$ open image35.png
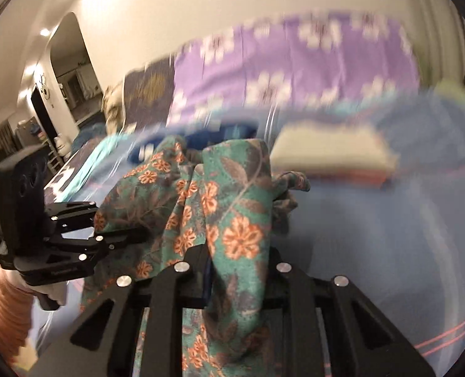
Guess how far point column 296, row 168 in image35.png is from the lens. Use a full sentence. Looking through the camera, point column 296, row 168 in image35.png is about 30.2 cm away.
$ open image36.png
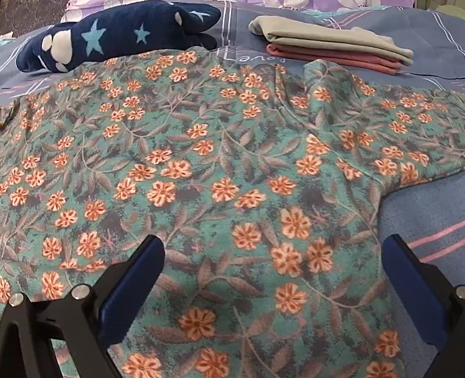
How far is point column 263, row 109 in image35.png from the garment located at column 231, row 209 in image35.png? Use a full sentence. Between point column 263, row 109 in image35.png and the garment located at column 231, row 209 in image35.png, the distance is 66.1 cm.
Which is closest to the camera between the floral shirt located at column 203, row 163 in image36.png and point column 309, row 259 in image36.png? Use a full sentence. Of the floral shirt located at column 203, row 163 in image36.png and point column 309, row 259 in image36.png, the lower depth value goes to point column 309, row 259 in image36.png.
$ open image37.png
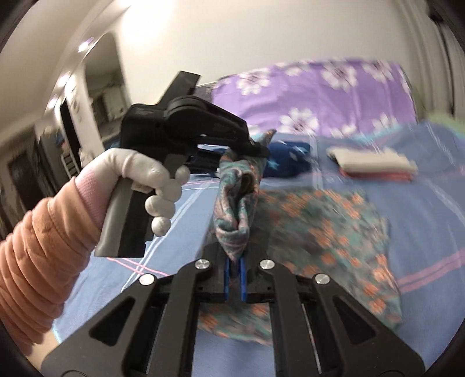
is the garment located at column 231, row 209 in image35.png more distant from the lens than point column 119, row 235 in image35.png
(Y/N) N
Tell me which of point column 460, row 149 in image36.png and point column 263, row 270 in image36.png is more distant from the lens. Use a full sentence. Comparing point column 460, row 149 in image36.png with point column 263, row 270 in image36.png, the object at greater depth is point column 460, row 149 in image36.png.
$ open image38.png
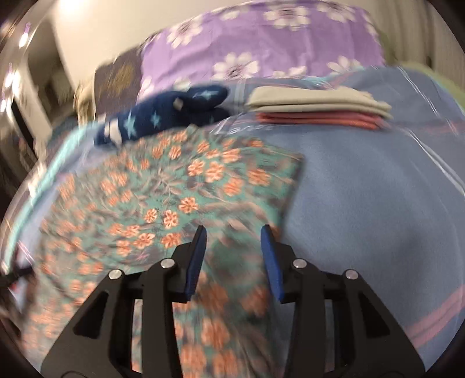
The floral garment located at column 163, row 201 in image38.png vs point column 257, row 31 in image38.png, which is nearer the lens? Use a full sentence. Looking at the floral garment located at column 163, row 201 in image38.png and point column 257, row 31 in image38.png, what sits nearer the lens is the floral garment located at column 163, row 201 in image38.png.
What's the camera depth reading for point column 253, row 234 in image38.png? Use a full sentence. The camera sees point column 253, row 234 in image38.png at a depth of 11.9 cm.
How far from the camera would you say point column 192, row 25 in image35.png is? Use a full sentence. Point column 192, row 25 in image35.png sits 90.3 cm from the camera.
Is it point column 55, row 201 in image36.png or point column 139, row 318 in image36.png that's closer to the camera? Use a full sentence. Comparing point column 55, row 201 in image36.png and point column 139, row 318 in image36.png, the smaller distance from the camera belongs to point column 139, row 318 in image36.png.
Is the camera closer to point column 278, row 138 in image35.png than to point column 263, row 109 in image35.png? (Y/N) Y
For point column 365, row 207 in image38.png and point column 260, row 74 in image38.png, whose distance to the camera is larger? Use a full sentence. In terms of distance to the camera, between point column 365, row 207 in image38.png and point column 260, row 74 in image38.png the larger belongs to point column 260, row 74 in image38.png.
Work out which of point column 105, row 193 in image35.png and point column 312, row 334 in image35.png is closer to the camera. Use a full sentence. Looking at point column 105, row 193 in image35.png and point column 312, row 334 in image35.png, the camera sits closer to point column 312, row 334 in image35.png.
